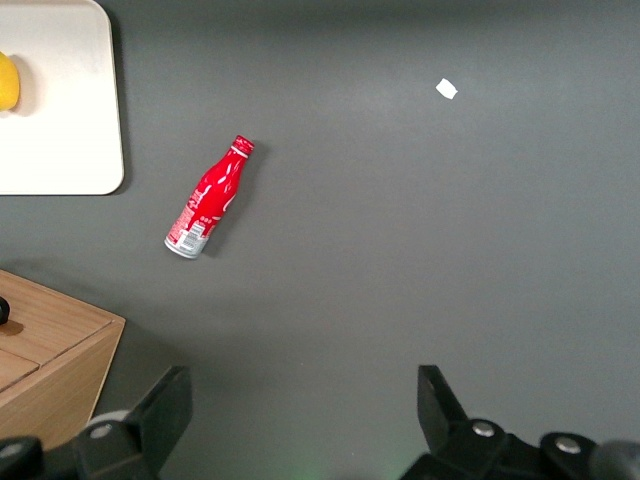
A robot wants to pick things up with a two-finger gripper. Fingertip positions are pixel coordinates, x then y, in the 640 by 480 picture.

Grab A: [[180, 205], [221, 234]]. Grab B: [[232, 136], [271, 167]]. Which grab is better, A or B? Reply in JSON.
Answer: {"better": "A", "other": "off_balance"}

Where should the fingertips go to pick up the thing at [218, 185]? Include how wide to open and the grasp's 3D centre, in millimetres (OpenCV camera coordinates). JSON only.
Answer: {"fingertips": [[193, 183], [235, 209]], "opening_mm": 70, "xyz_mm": [-158, -63, 553]}

